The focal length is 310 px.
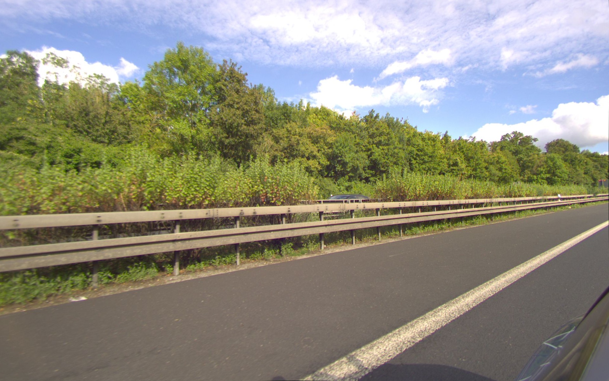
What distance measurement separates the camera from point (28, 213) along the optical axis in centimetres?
495

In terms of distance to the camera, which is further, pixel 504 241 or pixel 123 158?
pixel 123 158

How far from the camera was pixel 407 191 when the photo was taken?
39.8 feet

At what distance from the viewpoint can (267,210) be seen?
732cm

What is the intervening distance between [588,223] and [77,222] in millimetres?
19012

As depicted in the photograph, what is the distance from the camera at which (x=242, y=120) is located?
85.2ft

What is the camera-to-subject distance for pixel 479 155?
59948mm

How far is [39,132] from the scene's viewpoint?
19.8m

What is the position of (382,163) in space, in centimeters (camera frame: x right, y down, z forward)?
(1089, -299, 4187)

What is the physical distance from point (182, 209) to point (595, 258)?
357 inches

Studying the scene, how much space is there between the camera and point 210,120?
1179 inches

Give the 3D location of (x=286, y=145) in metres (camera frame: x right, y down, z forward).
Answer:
(-1.39, -3.89, 30.74)

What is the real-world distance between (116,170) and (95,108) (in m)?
23.2

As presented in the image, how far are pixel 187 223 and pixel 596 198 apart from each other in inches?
1833

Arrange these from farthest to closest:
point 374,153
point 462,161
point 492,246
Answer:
1. point 462,161
2. point 374,153
3. point 492,246

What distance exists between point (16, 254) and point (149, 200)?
1960mm

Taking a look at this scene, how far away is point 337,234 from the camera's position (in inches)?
371

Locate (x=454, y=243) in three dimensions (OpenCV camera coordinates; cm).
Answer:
(423, 151, 864)

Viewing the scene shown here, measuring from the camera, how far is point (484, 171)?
60950 mm

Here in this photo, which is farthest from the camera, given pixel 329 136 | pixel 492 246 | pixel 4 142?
pixel 329 136

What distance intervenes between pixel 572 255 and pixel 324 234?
5755 mm

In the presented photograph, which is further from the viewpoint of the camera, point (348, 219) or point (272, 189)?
point (348, 219)
